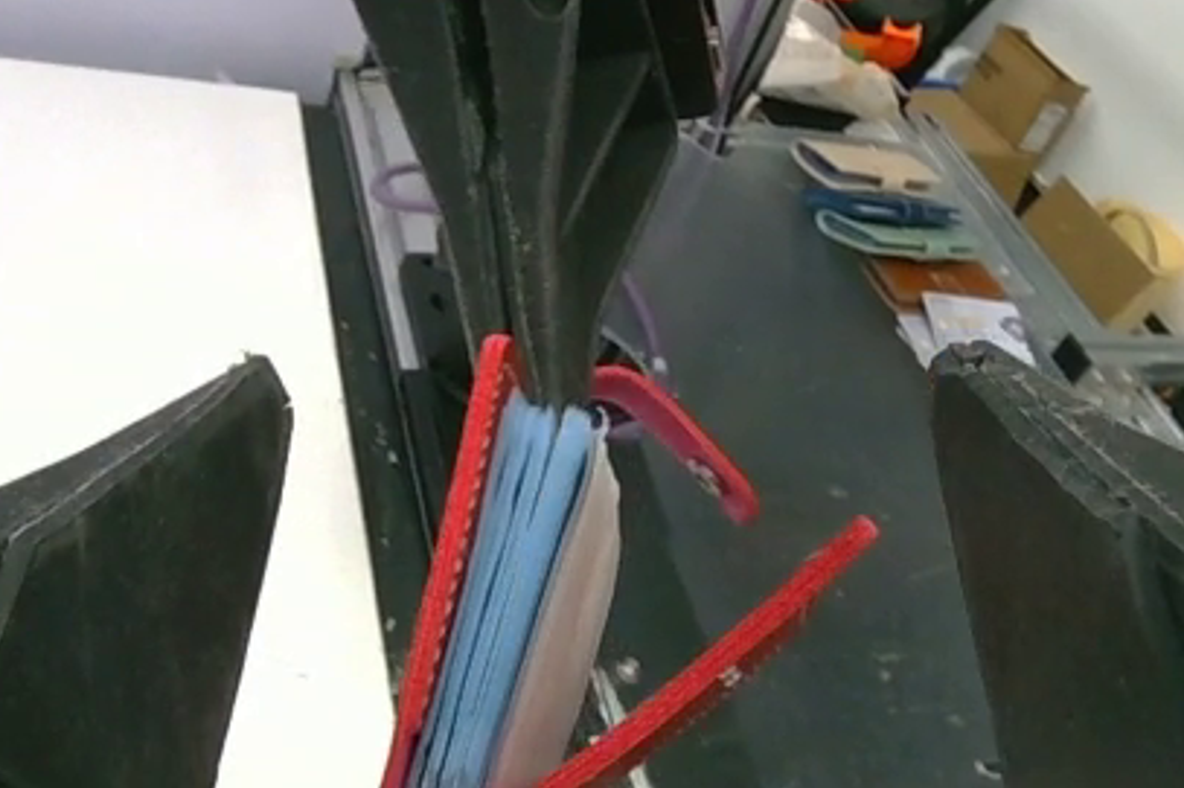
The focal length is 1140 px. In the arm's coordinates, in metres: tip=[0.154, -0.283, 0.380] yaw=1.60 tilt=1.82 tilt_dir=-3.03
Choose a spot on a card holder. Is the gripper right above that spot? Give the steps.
Card holder: pixel (426, 678)
Spot straight below the gripper: (552, 513)
Error right in the image ~ -0.013 m
Error up in the image ~ -0.021 m
Image right, in the arm's axes = (cos(yaw), sin(yaw)) = (cos(1.60), sin(1.60)) = (-0.029, 1.000)
Image up, in the arm's axes = (-sin(yaw), cos(yaw)) = (-1.000, -0.029)
Move = error right * image right + error up * image up = -0.013 * (-0.029, 1.000) + (-0.021) * (-1.000, -0.029) = (0.021, -0.012) m
New position = tip + move = (0.154, -0.283) + (0.021, -0.012) = (0.175, -0.295) m
Distance to move = sqrt(0.021**2 + (-0.012)**2) = 0.024 m
Lined up (within 0.02 m)? 0.024 >= 0.02, so no
